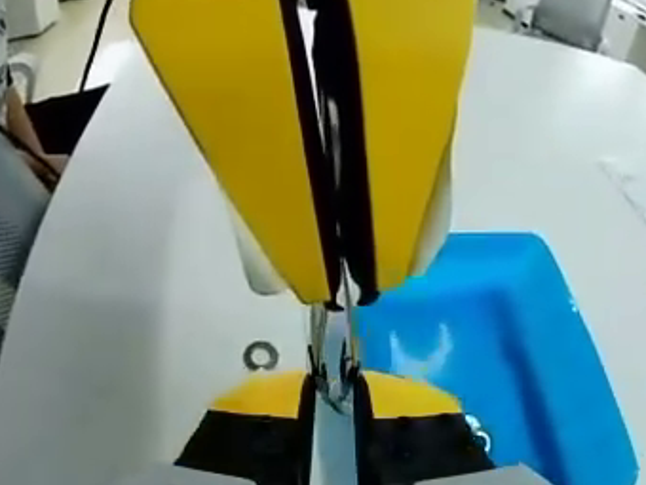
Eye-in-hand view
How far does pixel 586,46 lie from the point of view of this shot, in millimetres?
1837 mm

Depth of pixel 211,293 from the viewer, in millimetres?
241 mm

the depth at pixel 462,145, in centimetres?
38.0 cm

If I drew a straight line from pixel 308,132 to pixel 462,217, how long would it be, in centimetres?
27.8 cm

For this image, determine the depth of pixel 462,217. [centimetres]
30.9 cm

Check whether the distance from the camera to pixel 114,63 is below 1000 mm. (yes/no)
No

